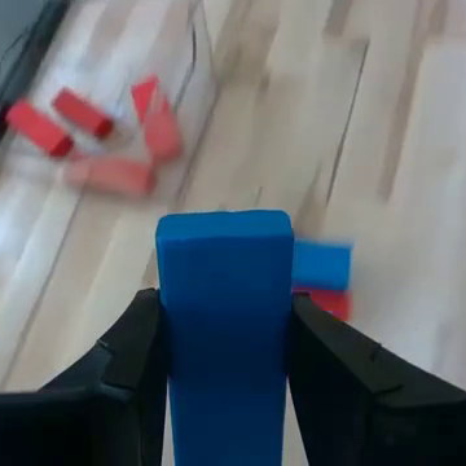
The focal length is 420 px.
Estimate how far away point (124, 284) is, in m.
0.359
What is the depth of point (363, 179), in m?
0.327
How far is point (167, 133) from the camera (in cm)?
37.9
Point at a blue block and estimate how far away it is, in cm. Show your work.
Pixel: (321, 258)
Endpoints: (319, 289), (323, 244)
Size in the image = √((323 − 319)² + (289 − 244)²) = 45 px
True size ≈ 3.1 cm
Distance from the camera = focal length × true size / size in the image = 420 × 3.1 / 45 = 28.9 cm
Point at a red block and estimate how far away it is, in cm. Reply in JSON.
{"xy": [27, 121], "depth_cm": 44.0}
